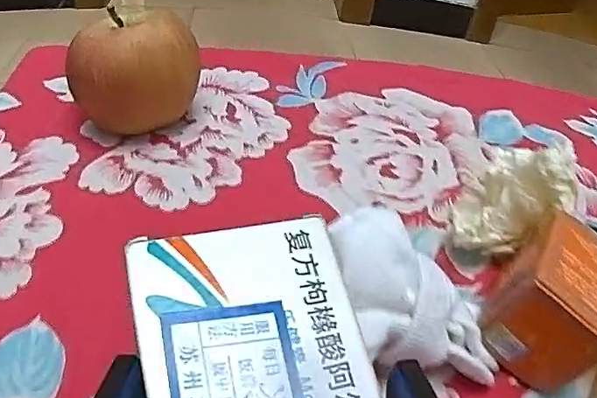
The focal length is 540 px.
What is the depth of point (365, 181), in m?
0.270
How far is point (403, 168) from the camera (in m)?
0.282
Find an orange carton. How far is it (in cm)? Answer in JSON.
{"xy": [554, 317], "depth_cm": 16.6}
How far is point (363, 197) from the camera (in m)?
0.261
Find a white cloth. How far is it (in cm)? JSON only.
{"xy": [409, 309], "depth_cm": 17.2}
